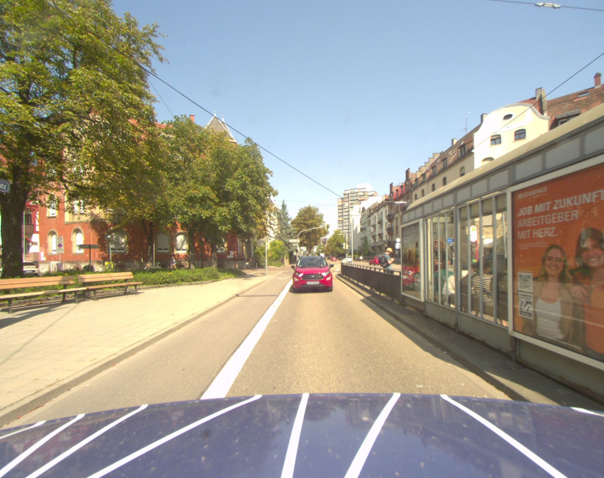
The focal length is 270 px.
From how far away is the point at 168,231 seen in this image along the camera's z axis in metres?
31.8

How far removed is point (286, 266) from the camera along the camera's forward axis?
42360 millimetres

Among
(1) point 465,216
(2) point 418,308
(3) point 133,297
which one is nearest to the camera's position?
(1) point 465,216

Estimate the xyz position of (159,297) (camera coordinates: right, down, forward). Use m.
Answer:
(-5.70, 2.33, 10.66)

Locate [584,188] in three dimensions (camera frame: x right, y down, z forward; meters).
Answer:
(2.57, -0.45, 2.45)

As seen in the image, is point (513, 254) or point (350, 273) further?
point (350, 273)

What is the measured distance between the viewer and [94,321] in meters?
6.71

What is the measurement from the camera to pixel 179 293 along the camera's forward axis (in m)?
11.6

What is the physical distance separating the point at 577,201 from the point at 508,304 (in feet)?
4.63

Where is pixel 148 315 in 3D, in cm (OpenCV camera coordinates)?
(-433, 217, 749)

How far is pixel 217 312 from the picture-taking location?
8536mm

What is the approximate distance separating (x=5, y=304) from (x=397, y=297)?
10058mm

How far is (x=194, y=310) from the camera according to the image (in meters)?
8.24

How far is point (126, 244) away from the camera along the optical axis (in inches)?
1133

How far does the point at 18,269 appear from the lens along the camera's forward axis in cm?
1160

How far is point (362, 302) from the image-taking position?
944 cm

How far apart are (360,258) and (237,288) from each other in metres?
66.7

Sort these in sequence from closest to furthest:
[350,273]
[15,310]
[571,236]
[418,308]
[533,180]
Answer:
[571,236] → [533,180] → [418,308] → [15,310] → [350,273]

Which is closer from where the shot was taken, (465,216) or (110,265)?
(465,216)

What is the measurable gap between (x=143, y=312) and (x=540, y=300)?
9062 millimetres

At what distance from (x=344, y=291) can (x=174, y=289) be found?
26.6 ft

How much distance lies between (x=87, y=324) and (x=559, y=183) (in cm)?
908

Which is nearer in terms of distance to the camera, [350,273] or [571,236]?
[571,236]
